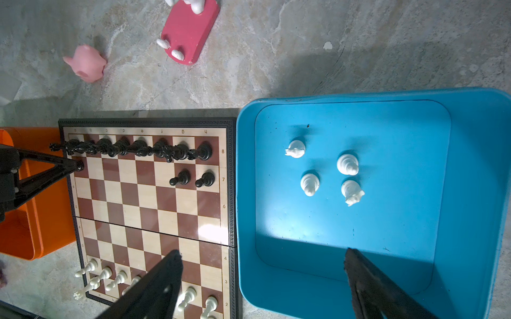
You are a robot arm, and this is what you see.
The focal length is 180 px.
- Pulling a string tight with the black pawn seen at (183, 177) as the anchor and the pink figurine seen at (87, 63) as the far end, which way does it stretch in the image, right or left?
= left
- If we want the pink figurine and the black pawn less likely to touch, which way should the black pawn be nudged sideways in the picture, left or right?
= right
